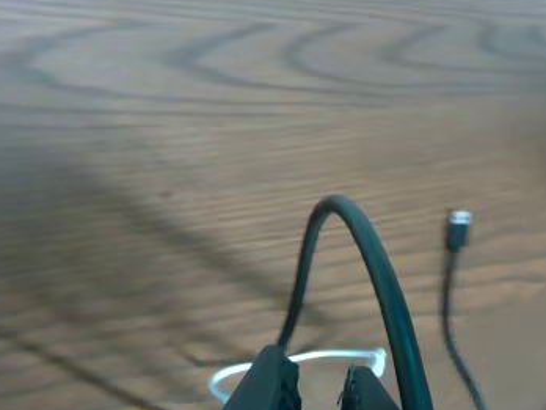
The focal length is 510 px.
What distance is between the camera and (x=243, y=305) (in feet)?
1.038

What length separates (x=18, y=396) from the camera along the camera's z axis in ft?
0.859

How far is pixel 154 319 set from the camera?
0.297 metres

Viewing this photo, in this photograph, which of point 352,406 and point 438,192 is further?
point 438,192

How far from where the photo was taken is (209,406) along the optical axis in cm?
28.3

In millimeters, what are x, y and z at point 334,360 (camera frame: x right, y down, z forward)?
(39, 97, 315)

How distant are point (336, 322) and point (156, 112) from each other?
0.190 meters

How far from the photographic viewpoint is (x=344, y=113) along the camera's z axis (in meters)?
0.419

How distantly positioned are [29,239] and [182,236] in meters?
0.085

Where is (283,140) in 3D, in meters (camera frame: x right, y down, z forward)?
(0.009, -0.048, 0.386)

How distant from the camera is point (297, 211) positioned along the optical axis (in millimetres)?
360

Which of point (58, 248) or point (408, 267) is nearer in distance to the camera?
point (58, 248)

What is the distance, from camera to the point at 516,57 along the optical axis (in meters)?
0.535

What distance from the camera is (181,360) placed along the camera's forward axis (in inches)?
11.44

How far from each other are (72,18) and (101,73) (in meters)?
0.052

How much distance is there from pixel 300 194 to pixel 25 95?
191 millimetres

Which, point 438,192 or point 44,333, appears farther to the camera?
point 438,192

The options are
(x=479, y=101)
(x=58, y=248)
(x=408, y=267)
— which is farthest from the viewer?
(x=479, y=101)

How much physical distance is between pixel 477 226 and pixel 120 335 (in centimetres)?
28.0

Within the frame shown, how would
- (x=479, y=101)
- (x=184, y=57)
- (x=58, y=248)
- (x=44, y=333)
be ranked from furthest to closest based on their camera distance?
(x=479, y=101) > (x=184, y=57) > (x=58, y=248) > (x=44, y=333)

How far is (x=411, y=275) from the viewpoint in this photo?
36.1cm

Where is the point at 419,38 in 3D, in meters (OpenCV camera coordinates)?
(0.147, -0.166, 0.497)

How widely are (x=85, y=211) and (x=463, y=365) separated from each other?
0.872 ft
